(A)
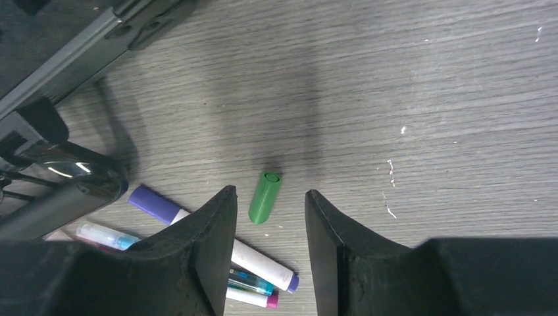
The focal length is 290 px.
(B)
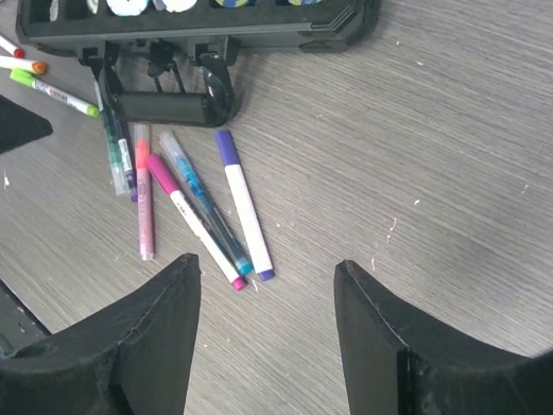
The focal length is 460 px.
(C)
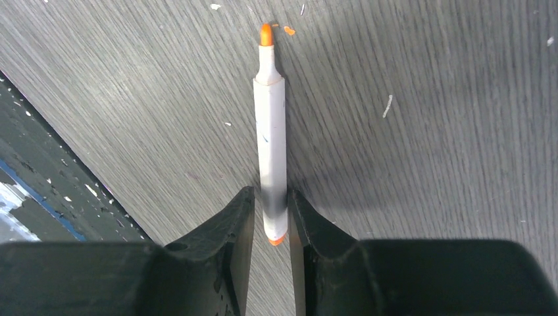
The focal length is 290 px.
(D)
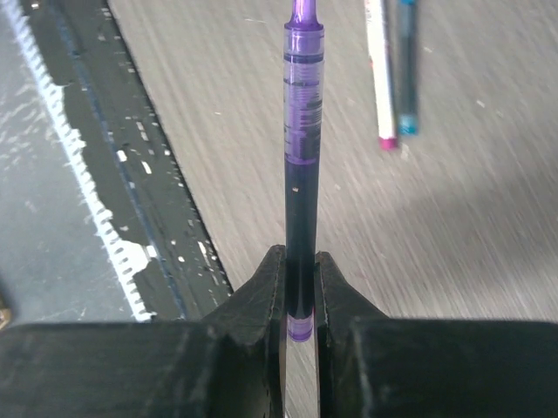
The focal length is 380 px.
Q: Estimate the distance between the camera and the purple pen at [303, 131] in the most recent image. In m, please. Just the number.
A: 0.088
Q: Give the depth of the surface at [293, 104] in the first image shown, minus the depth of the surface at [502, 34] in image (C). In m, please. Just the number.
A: 0.054
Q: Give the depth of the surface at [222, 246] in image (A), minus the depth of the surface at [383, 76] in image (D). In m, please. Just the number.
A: -0.122
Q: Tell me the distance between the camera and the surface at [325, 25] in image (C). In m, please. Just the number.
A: 0.101
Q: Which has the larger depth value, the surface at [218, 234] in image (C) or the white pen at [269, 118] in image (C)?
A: white pen at [269, 118] in image (C)
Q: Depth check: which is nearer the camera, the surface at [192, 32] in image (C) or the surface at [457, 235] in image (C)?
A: surface at [192, 32] in image (C)
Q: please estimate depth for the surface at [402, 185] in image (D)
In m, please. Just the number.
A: 0.237
